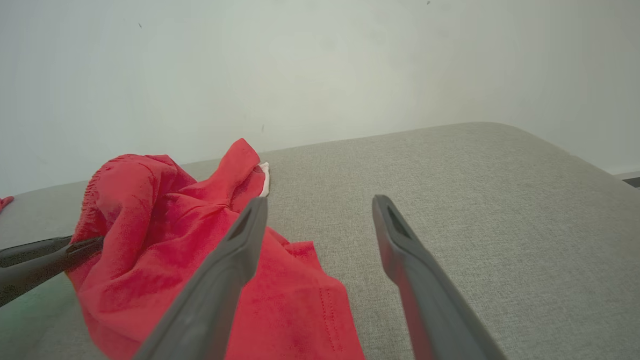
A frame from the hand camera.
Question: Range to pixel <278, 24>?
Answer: 556 mm

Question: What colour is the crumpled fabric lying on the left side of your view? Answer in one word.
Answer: Red

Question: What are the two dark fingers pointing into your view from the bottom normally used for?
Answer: They are gripper fingers, used for grasping and holding objects.

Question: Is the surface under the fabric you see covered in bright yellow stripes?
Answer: No, it's plain grey.

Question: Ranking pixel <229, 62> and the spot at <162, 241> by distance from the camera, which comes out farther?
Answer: Pixel <229, 62>

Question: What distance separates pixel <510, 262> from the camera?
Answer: 198 mm

